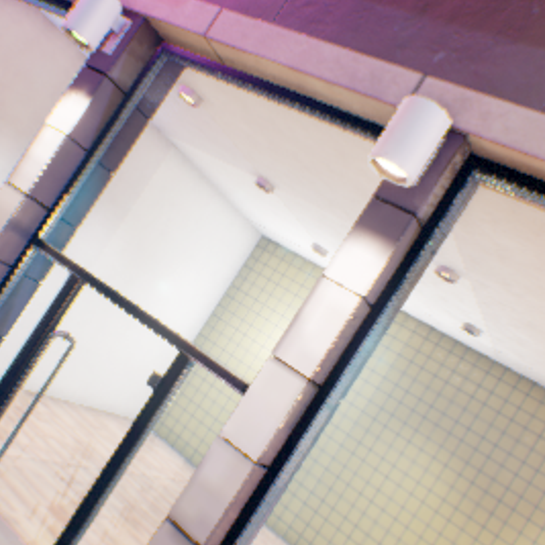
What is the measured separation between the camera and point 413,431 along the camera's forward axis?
1064 centimetres

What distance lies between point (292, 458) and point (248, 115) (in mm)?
3867

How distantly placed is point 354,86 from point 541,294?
3.14 meters

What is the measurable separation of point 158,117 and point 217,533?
6.69m

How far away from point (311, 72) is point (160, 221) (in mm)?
6605

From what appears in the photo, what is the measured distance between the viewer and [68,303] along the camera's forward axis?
502 cm

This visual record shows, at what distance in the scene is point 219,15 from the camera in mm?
4983

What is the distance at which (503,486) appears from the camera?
32.3ft

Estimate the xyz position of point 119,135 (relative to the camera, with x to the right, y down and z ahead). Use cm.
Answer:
(-131, -115, 564)

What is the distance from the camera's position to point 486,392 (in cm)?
1042

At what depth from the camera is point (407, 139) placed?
11.7ft

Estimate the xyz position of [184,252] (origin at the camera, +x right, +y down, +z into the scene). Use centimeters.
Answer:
(-155, -33, 1152)

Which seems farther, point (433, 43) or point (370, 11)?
point (370, 11)

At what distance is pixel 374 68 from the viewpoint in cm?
427

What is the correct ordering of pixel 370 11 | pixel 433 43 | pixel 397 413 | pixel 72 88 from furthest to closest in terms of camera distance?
pixel 397 413 > pixel 72 88 > pixel 370 11 > pixel 433 43

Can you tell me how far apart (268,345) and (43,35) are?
6585 millimetres

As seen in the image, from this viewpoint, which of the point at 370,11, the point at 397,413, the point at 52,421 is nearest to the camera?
the point at 370,11

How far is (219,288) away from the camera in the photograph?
12.8 m

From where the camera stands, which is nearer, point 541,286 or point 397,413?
point 541,286

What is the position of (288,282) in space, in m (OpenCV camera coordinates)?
(0.31, 0.23, 12.52)

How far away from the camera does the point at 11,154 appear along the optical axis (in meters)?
8.14

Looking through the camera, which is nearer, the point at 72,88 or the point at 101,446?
the point at 72,88

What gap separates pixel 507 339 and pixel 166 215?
18.3ft
